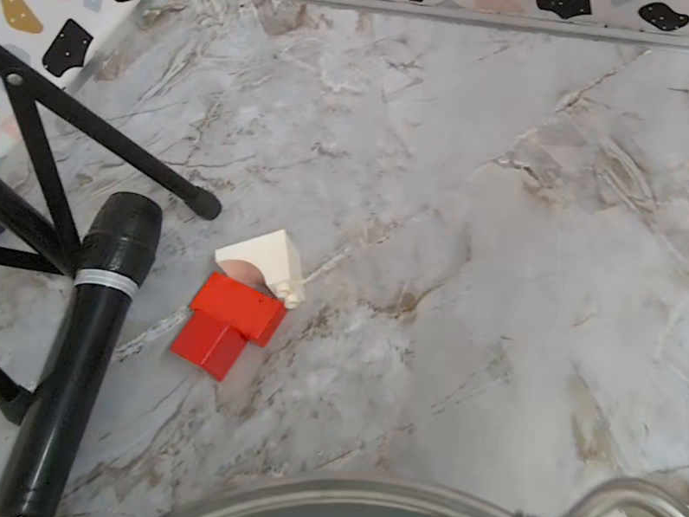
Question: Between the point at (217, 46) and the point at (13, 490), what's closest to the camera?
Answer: the point at (13, 490)

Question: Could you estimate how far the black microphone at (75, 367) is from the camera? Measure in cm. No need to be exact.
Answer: 42 cm

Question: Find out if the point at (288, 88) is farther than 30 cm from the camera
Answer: yes

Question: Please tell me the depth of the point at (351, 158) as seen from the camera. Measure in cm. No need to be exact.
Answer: 48 cm

